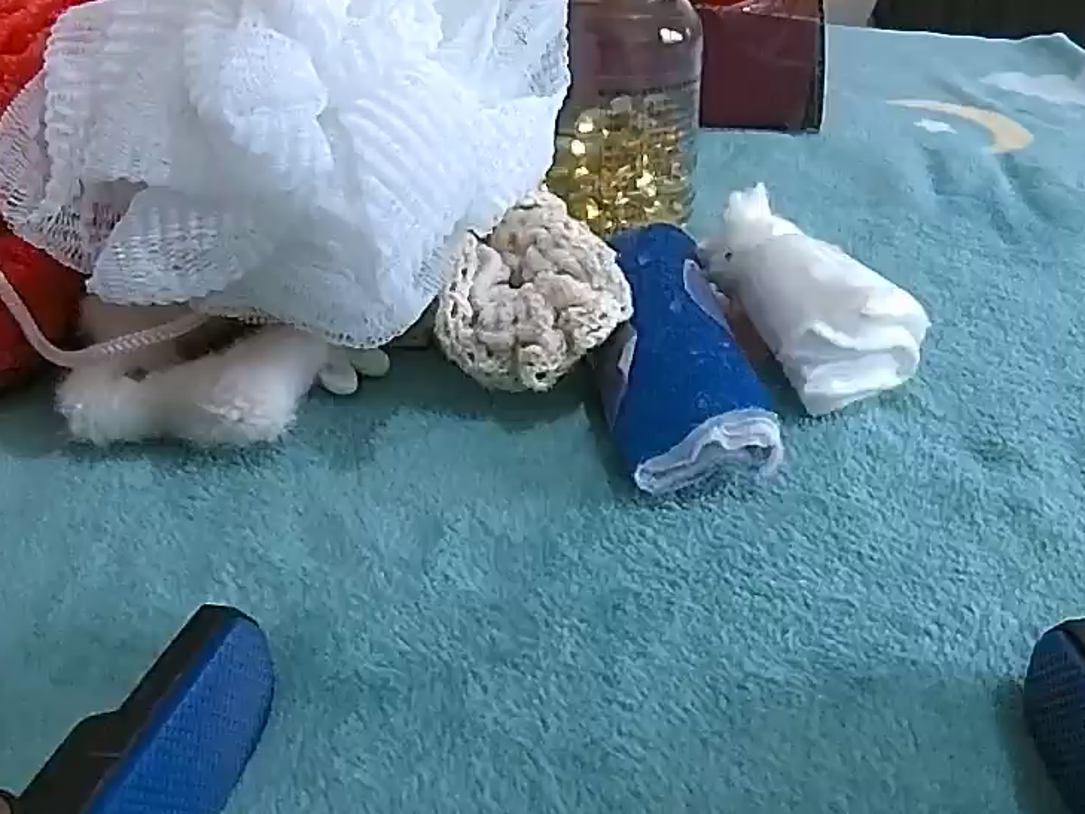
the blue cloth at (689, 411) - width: 23 millimeters
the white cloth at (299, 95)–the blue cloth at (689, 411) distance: 74 millimeters
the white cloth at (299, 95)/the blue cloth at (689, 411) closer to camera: The white cloth
